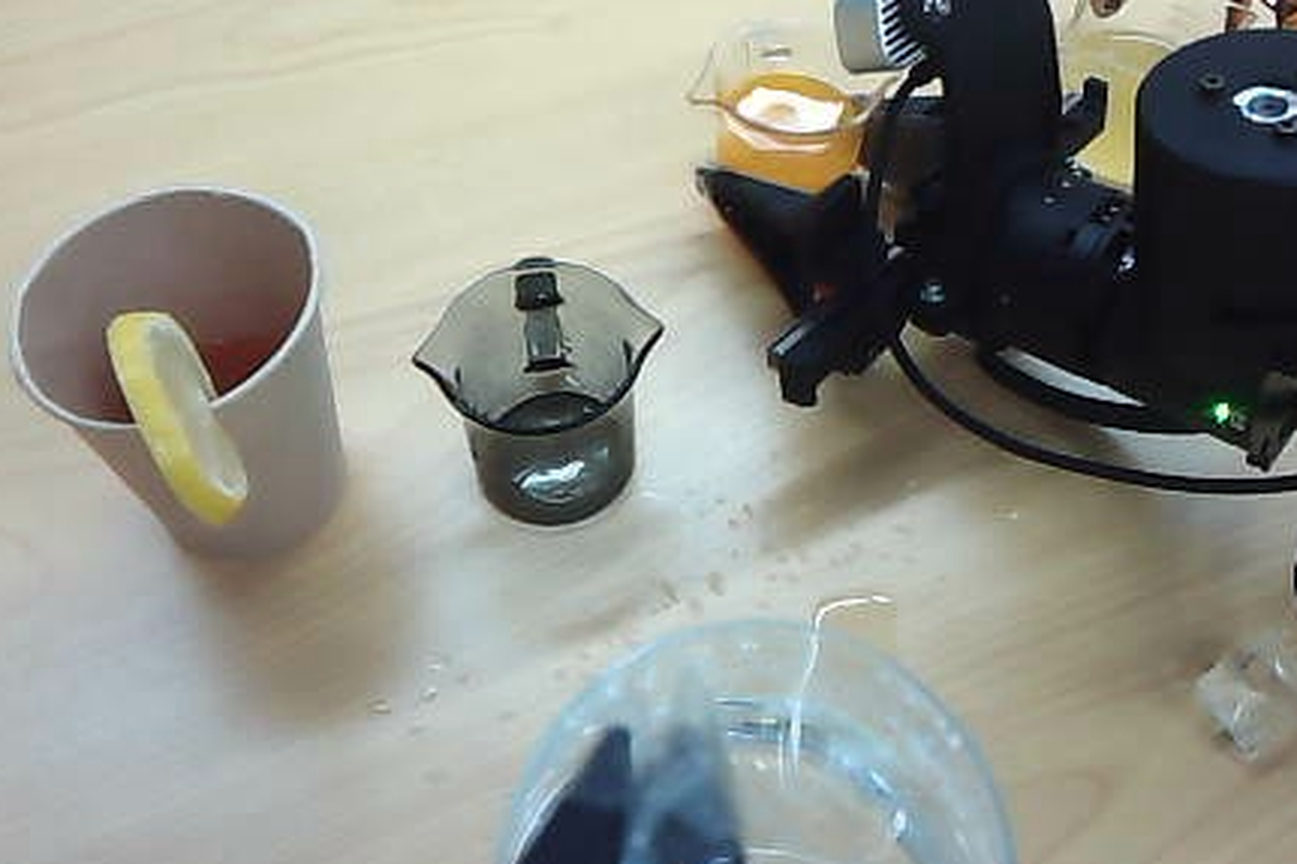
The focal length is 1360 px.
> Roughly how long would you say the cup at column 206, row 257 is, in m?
0.103 m, roughly.
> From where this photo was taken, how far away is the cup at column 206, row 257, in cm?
Depth: 38.5 cm.
